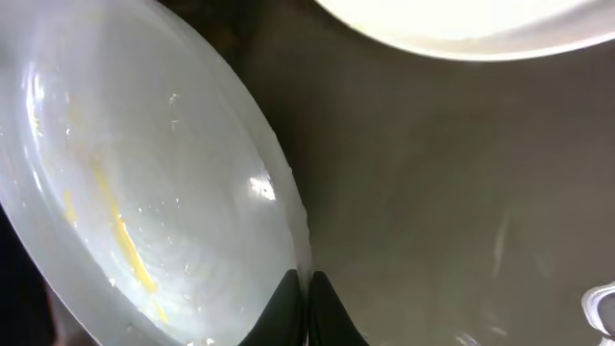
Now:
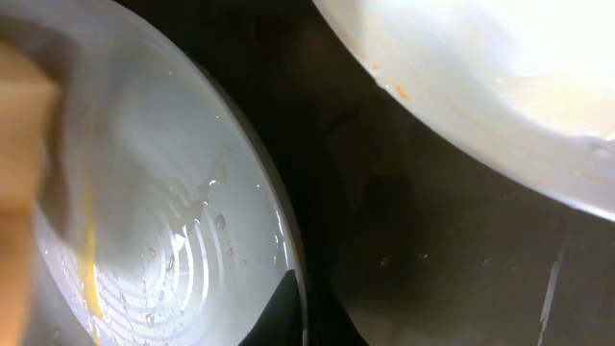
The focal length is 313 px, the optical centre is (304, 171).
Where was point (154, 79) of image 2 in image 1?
[208, 81]
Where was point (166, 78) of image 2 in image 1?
[217, 78]
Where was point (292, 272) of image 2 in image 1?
on the gripper
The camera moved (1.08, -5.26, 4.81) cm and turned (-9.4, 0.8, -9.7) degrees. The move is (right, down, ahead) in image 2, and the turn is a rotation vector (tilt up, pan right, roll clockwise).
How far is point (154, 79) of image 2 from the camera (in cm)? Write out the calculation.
Match in image 1: (208, 81)
Lens distortion: small
Without the rotation = (208, 81) rotated by (9.4, -0.8, 9.7) degrees = (219, 5)
Disparity in y = 5 − 79 = -74 px
Pixels from centre = 5 − 171 = -166 px
Depth = (focal length × move down − pixels from centre × move ahead) ÷ disparity = (313 × (-5.26) − (-166) × 4.81) ÷ (-74) = (-1646.38 − (-798.46)) ÷ (-74) = -847.92 ÷ (-74) = 11.5 cm
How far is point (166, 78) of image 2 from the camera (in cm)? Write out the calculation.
Match in image 1: (217, 78)
Lens distortion: small
Without the rotation = (217, 78) rotated by (9.4, -0.8, 9.7) degrees = (229, 3)
Disparity in y = 3 − 78 = -75 px
Pixels from centre = 3 − 171 = -168 px
Depth = (focal length × move down − pixels from centre × move ahead) ÷ disparity = (313 × (-5.26) − (-168) × 4.81) ÷ (-75) = (-1646.38 − (-808.08)) ÷ (-75) = -838.3 ÷ (-75) = 11.2 cm
